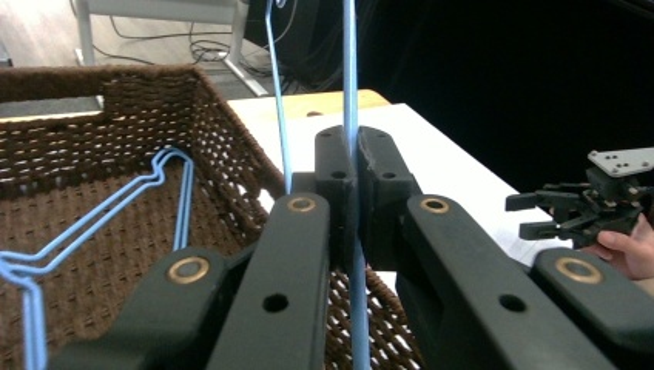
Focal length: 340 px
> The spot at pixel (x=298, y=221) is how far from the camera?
7.3 cm
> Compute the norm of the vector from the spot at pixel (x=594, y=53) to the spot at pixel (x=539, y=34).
17.4 cm
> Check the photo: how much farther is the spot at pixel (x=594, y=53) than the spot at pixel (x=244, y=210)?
66.1 cm
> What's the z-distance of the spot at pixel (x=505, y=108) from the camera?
120.2 cm
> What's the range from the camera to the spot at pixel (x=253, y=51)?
227.7 cm
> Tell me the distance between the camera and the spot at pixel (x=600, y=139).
100.8 cm
